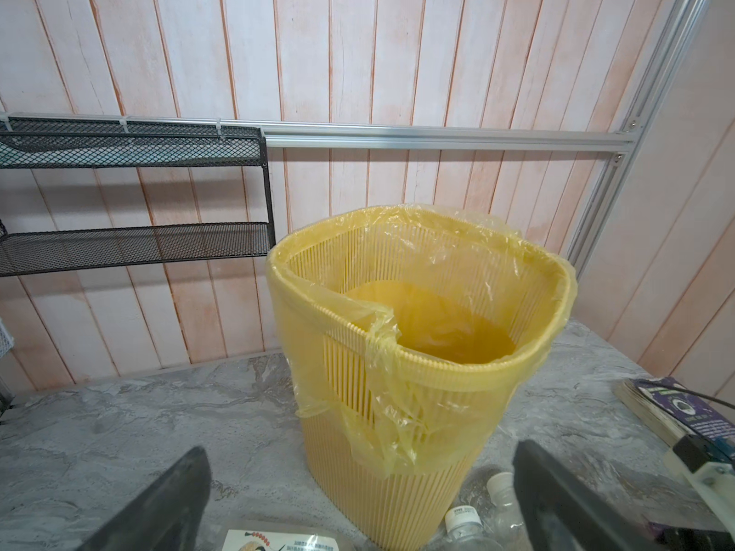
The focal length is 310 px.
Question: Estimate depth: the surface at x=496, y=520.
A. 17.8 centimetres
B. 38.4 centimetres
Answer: B. 38.4 centimetres

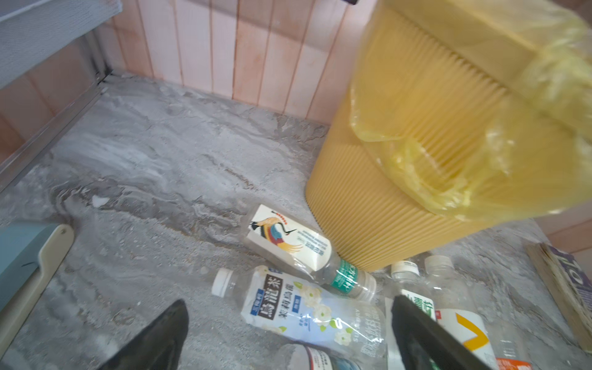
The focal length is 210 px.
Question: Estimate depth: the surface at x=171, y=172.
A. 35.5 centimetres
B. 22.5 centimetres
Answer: A. 35.5 centimetres

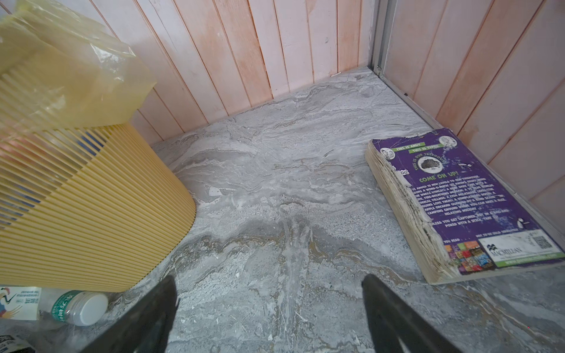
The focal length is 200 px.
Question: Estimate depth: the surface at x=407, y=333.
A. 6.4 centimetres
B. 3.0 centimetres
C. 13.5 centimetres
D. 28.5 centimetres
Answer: A. 6.4 centimetres

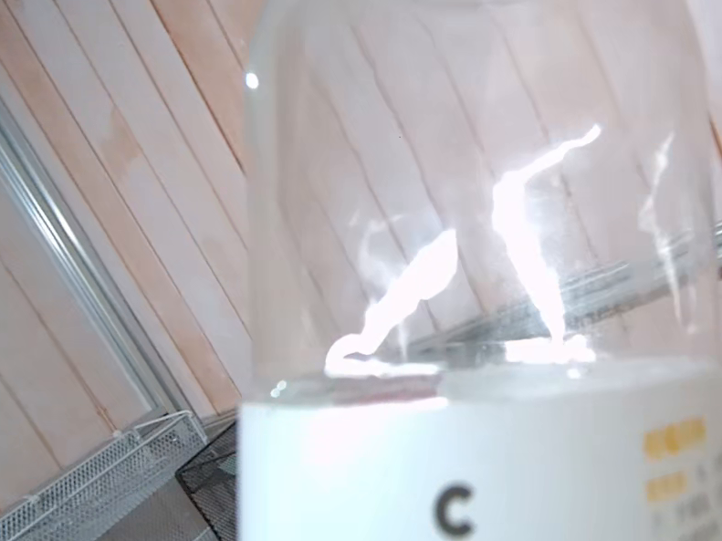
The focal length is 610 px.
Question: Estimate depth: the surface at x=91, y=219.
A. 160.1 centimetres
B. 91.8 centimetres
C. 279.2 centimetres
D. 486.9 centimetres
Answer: B. 91.8 centimetres

